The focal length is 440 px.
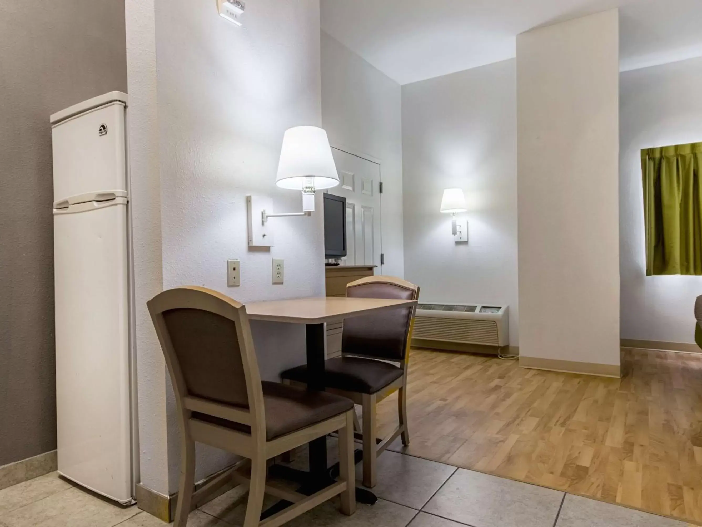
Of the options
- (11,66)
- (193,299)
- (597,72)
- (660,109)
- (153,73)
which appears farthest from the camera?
(660,109)

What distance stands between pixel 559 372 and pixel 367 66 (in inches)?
141

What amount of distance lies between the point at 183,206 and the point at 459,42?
3.64 m

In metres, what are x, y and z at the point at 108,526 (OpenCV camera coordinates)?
(-0.90, 0.98, 1.59)

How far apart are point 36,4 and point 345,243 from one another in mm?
2471

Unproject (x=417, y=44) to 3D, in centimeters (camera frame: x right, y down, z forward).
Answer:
(64, -214, 430)

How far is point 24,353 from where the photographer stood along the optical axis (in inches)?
77.5

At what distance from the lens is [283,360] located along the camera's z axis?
2.21 meters

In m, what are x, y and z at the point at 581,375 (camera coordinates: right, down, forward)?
(1.97, 0.96, 3.82)

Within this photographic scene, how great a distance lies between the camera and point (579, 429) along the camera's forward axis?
2602mm

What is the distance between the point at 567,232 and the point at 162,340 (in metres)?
3.58

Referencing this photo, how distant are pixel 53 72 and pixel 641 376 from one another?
4.68 m

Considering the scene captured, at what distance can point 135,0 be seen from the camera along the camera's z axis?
1.68 m

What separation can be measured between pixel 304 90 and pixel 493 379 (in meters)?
2.79

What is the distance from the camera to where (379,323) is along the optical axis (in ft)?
7.62

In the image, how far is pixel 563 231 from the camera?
12.9 ft

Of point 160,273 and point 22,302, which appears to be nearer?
point 160,273

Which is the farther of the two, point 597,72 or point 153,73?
point 597,72

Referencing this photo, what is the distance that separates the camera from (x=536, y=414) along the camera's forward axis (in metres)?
2.87

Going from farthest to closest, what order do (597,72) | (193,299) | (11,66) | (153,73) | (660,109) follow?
(660,109)
(597,72)
(11,66)
(153,73)
(193,299)

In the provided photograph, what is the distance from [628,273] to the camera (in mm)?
4916

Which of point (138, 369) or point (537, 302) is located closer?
point (138, 369)

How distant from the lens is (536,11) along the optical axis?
374cm
